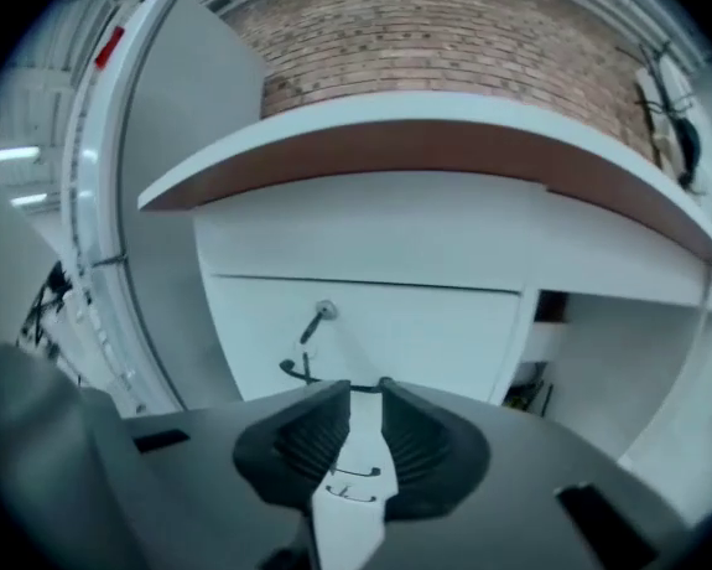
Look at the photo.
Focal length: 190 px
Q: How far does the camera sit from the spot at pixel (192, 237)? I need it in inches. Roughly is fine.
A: 16 inches
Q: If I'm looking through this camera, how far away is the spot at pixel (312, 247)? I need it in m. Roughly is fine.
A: 0.13 meters
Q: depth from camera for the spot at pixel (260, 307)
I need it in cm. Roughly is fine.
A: 17 centimeters
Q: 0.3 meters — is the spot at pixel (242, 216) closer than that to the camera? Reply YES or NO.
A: YES
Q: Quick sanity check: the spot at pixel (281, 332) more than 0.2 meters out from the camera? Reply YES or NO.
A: NO
